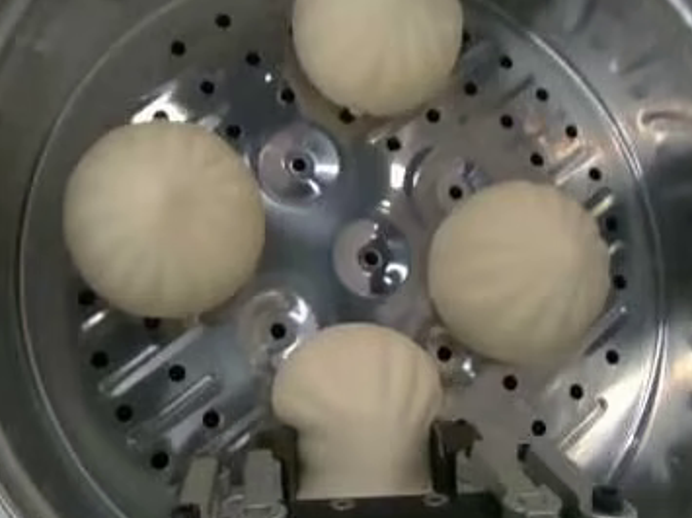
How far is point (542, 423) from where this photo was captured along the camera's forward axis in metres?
0.268

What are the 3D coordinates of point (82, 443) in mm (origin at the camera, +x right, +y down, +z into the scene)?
(-98, 69, 236)

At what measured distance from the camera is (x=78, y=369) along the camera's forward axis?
24.1 cm

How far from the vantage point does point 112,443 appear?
0.246m

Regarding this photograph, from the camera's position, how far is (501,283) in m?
0.239

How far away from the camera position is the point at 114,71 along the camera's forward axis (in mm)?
250

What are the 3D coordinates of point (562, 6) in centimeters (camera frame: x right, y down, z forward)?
(9.3, -10.9, 28.4)

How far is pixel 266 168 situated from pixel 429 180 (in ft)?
0.224

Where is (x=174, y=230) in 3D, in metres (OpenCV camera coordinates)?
(-0.057, -0.009, 0.212)

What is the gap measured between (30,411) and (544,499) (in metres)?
0.181

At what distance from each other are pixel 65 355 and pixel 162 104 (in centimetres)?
10.4

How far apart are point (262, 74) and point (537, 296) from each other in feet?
0.463

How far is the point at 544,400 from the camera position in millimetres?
267

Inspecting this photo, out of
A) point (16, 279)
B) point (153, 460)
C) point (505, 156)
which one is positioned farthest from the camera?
point (505, 156)

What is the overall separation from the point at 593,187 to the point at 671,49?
6.1 centimetres

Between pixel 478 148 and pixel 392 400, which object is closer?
pixel 392 400

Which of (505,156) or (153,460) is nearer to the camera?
(153,460)

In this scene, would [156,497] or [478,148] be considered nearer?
[156,497]

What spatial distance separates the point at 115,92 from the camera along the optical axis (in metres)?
0.250

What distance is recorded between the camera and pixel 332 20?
0.254 m

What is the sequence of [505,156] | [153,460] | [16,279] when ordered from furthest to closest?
[505,156] > [153,460] > [16,279]

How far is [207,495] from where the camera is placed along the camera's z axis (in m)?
0.164

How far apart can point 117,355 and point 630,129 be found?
235 mm
